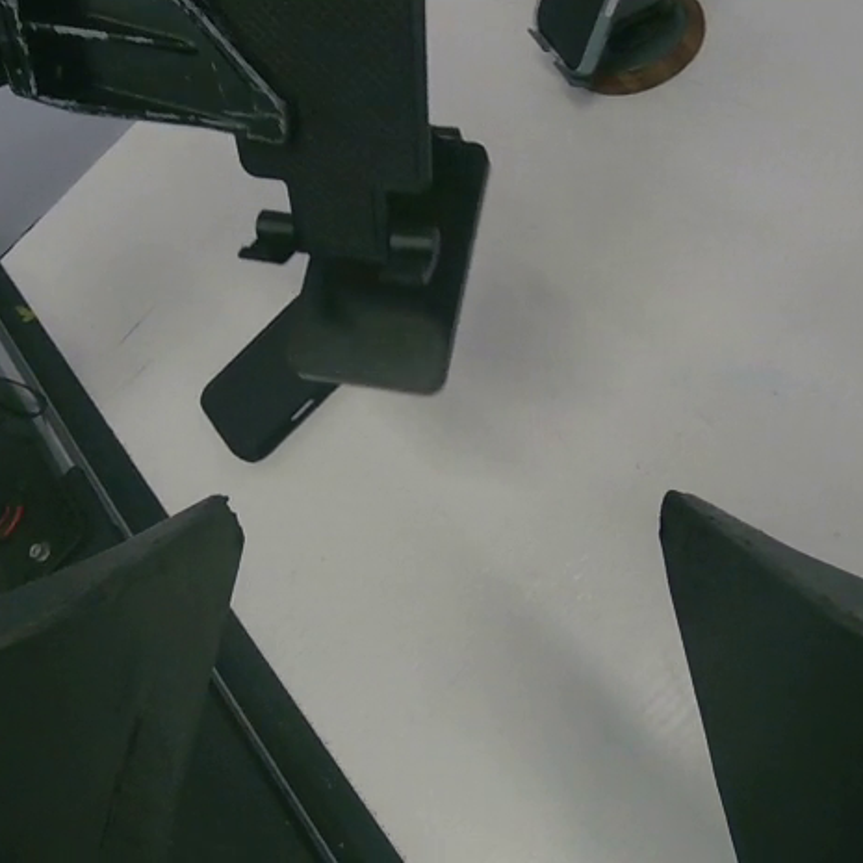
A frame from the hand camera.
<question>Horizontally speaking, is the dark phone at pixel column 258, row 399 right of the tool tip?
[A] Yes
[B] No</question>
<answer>[B]</answer>
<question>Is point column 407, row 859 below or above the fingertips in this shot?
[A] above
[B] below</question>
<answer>[B]</answer>
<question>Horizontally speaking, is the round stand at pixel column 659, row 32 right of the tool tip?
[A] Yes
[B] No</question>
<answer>[A]</answer>
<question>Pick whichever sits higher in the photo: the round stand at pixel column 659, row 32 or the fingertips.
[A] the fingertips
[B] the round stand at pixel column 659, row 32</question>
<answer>[B]</answer>
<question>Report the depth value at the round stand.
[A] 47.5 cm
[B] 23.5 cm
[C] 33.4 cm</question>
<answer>[A]</answer>
